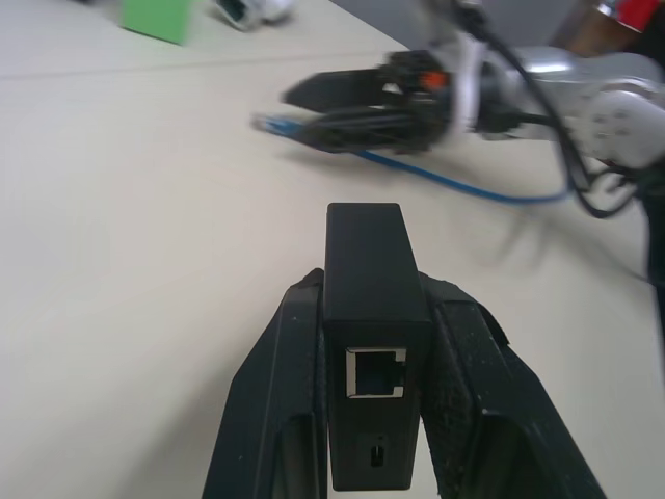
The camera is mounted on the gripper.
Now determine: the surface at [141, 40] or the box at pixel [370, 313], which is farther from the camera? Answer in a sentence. The surface at [141, 40] is more distant.
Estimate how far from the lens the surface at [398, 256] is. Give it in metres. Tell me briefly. Roughly 0.087 meters.
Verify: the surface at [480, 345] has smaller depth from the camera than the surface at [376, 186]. Yes
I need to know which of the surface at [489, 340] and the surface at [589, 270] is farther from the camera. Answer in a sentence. I'd go with the surface at [589, 270].
